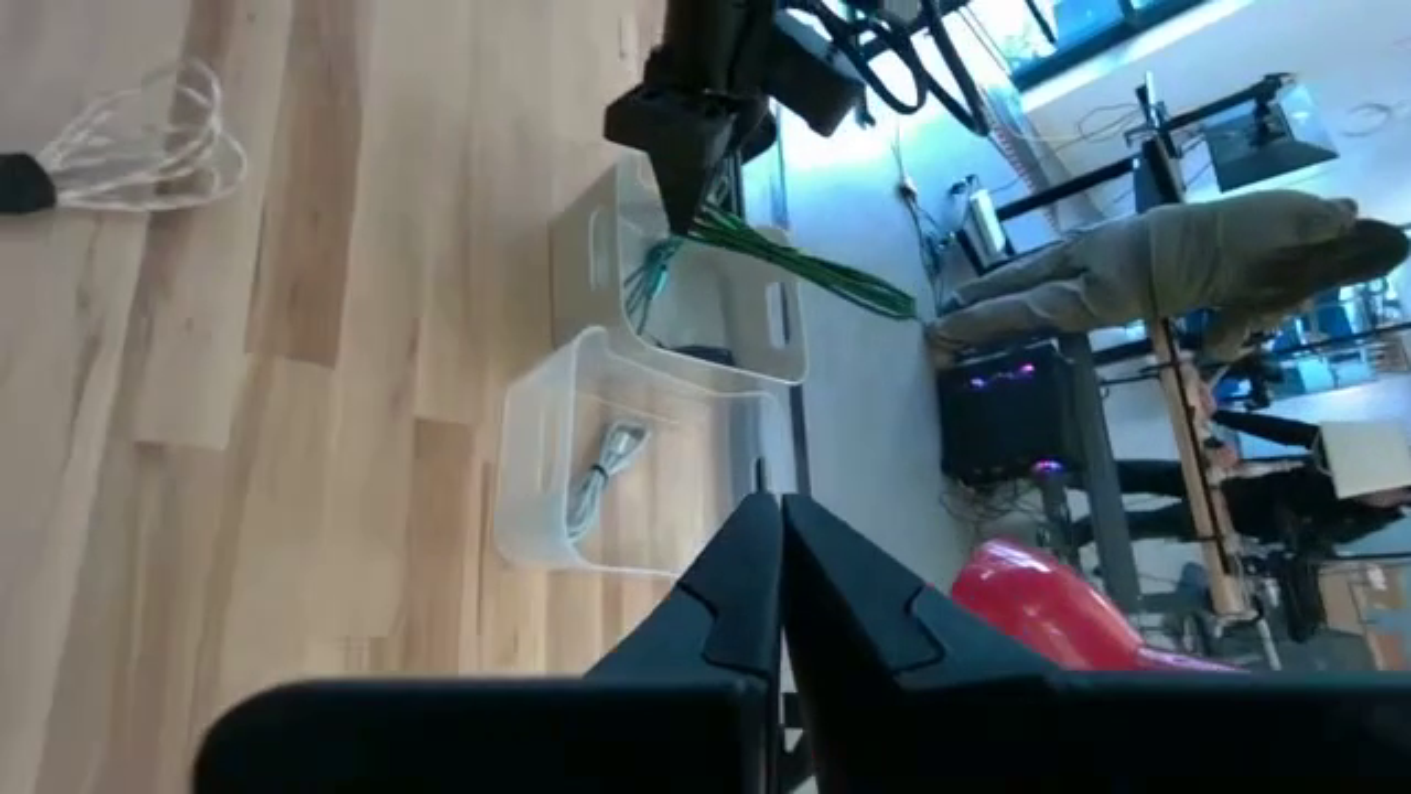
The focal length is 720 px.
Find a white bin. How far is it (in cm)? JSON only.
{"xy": [673, 497], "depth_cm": 54.4}
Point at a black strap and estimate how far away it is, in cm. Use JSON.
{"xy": [27, 186], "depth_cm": 28.7}
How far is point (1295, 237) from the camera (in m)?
2.122
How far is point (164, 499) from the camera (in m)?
0.311
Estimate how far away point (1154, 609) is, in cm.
284.6
